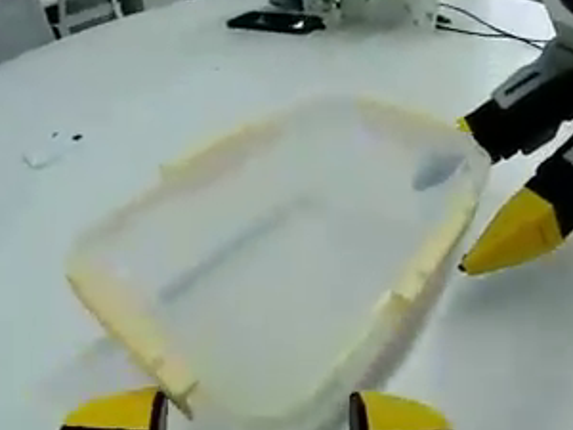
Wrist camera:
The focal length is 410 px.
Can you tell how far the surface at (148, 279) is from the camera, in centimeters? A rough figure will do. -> 21 centimeters
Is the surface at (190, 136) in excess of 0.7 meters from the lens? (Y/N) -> N
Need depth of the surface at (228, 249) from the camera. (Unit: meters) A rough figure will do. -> 0.23 meters
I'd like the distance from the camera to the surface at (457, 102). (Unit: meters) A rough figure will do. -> 0.40 meters
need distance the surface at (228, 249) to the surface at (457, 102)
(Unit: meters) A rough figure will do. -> 0.31 meters
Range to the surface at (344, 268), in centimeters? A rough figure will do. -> 22 centimeters
